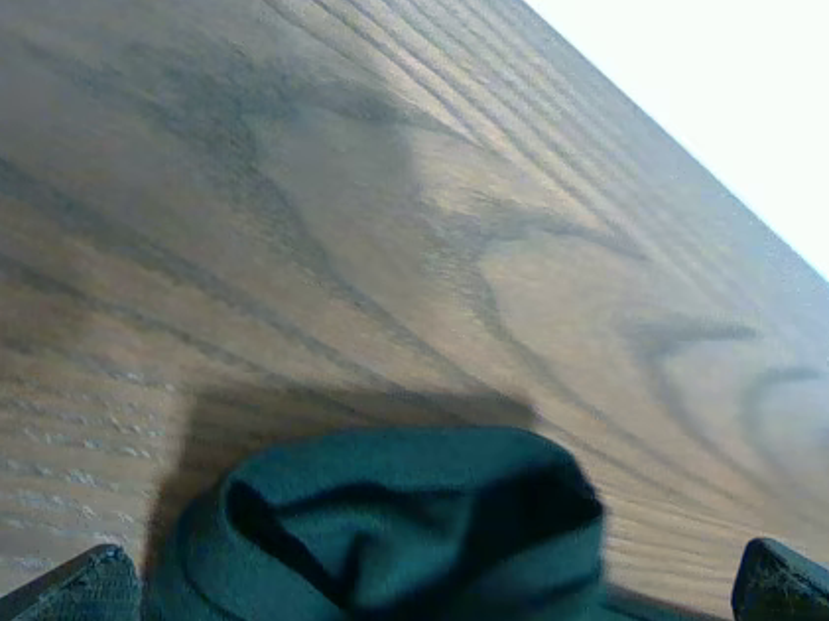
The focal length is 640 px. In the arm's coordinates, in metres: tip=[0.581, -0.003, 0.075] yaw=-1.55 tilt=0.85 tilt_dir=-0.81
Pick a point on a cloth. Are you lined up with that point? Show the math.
Cloth: at (375, 574)
Going straight down, the gripper lands at: (232, 513)
Error right in the picture ≈ 0.041 m
Error up in the picture ≈ -0.021 m
Picture right, in the arm's axes = (cos(yaw), sin(yaw)) = (cos(-1.55), sin(-1.55)) = (0.021, -1.000)
Picture up, in the arm's axes = (-sin(yaw), cos(yaw)) = (1.000, 0.021)
Move = error right · picture right + error up · picture up = 0.041 · (0.021, -1.000) + (-0.021) · (1.000, 0.021) = (-0.020, -0.041) m
Target = tip + move = (0.581, -0.003) + (-0.020, -0.041) = (0.561, -0.044) m
Distance to move = √((-0.020)² + (-0.041)²) = 0.046 m
Lined up (within 0.02 m)? 0.046 ≥ 0.02, so no
